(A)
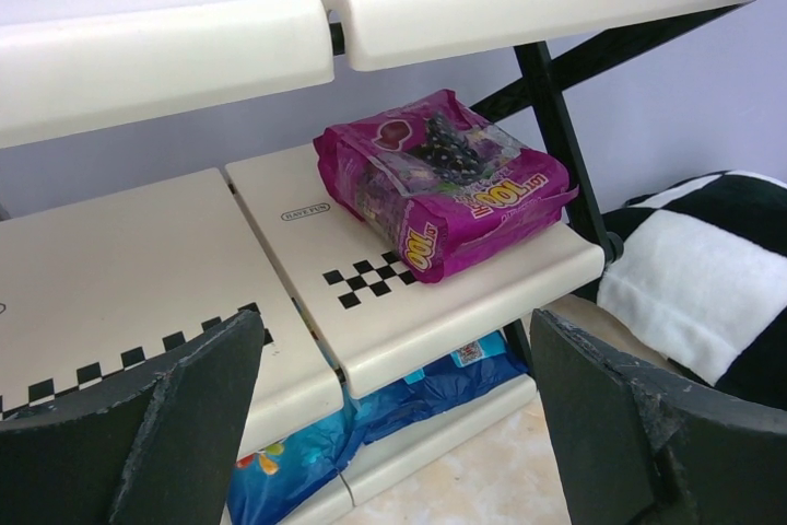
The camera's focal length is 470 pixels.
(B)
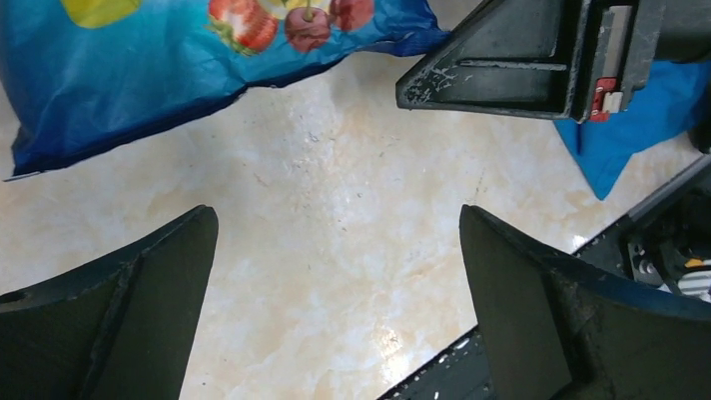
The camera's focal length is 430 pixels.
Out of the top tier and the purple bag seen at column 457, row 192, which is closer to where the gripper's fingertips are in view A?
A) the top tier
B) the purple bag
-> A) the top tier
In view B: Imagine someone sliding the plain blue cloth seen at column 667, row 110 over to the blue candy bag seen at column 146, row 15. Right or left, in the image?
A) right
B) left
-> B) left
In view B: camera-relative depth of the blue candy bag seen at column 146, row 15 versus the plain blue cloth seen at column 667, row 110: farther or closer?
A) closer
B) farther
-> A) closer
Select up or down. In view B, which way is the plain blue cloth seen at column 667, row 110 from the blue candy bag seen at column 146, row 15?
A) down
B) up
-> A) down
